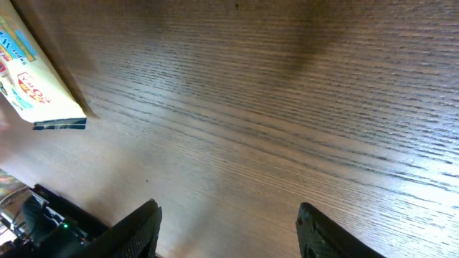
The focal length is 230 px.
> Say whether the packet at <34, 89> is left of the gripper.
yes
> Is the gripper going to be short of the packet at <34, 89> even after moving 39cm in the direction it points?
no
